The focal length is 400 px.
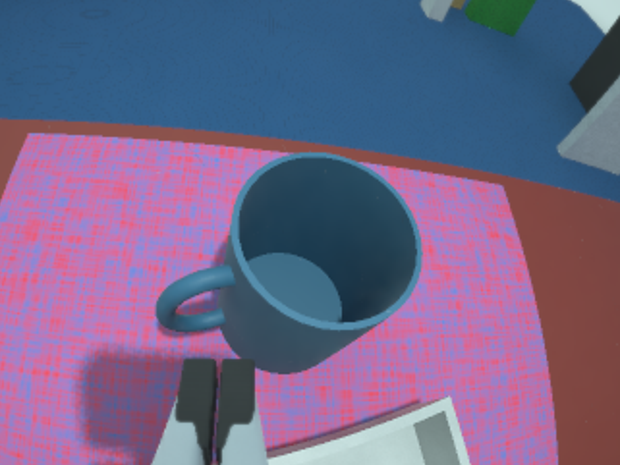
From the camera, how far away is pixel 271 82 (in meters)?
1.576

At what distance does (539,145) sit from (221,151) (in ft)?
6.853

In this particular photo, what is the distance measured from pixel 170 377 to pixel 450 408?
169mm

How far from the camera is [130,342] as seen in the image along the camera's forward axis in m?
0.228

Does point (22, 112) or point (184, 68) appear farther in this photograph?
point (184, 68)

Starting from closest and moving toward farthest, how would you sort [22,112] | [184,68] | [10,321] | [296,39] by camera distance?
1. [10,321]
2. [22,112]
3. [184,68]
4. [296,39]

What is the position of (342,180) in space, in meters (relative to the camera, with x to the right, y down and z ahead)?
(0.017, -0.027, 0.206)

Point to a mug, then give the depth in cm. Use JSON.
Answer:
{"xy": [308, 261], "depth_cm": 28.3}

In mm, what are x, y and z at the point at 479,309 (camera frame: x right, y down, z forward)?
(139, 62, 306)

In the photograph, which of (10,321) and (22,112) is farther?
(22,112)

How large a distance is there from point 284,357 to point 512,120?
7.071 feet

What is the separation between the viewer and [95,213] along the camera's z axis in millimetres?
262

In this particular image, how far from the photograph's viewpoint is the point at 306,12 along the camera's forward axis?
1934 mm

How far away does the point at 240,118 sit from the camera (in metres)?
1.434

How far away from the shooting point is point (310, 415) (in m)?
0.236

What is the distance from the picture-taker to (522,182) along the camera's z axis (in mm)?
401

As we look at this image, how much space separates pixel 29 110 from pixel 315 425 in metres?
1.561

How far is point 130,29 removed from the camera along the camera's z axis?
1.562m
